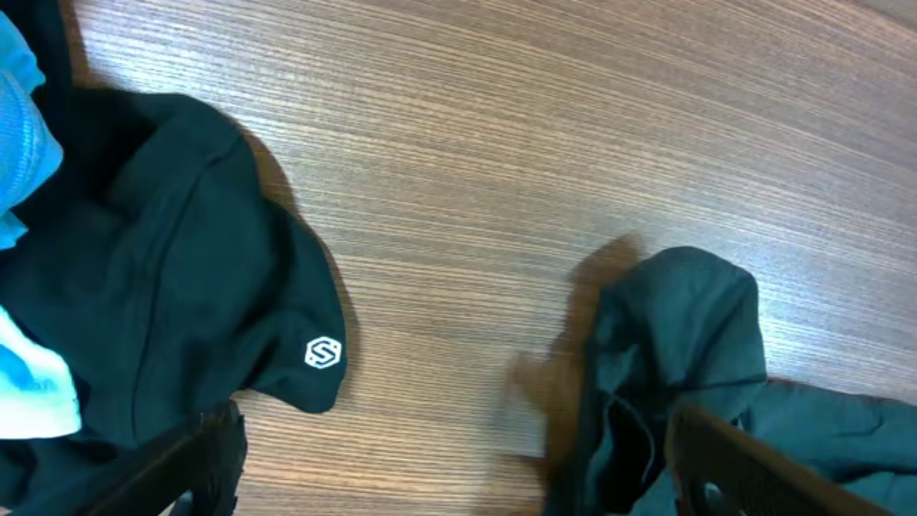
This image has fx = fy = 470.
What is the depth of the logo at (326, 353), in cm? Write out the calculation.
Real size ≈ 1.8 cm
Endpoints: (305, 353), (341, 353)
Size in the image = 341 − 305 = 36 px
Distance from the camera = focal length × real size / size in the image = 470 × 1.8 / 36 = 23.5 cm
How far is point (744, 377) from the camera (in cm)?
26.3
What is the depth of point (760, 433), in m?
0.326
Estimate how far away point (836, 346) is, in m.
0.343
